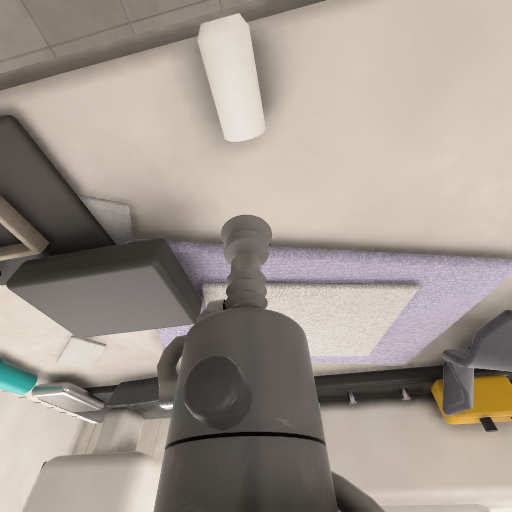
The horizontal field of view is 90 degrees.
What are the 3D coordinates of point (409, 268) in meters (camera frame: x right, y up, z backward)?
(0.281, -0.023, -0.466)

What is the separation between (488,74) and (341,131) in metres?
0.161

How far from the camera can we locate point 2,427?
5.422ft

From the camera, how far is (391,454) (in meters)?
0.764

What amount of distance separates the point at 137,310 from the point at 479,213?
59.3 cm

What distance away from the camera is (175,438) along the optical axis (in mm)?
56

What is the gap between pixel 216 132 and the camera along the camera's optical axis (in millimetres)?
323

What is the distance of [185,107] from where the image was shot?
30.2 centimetres

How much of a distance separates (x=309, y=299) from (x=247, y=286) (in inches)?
17.06

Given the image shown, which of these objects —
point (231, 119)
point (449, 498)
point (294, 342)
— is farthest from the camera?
point (449, 498)

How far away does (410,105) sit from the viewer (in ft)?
0.997

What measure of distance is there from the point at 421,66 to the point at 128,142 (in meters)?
0.354

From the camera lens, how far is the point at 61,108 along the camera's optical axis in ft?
0.990

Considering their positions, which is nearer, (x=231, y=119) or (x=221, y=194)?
(x=231, y=119)

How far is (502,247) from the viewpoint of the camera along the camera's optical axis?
1.542 ft

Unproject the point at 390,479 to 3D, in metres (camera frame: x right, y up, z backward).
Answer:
(0.384, -0.638, -0.727)

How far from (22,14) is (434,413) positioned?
1821 mm

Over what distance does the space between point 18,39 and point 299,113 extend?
44.98 inches

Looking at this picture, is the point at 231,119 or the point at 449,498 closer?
the point at 231,119

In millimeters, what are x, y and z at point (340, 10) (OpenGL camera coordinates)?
(82, 238, -247)

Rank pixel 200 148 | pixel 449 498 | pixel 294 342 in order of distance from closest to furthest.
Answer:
pixel 294 342 → pixel 200 148 → pixel 449 498

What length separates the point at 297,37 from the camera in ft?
0.850

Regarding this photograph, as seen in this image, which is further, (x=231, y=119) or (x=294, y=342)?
(x=231, y=119)
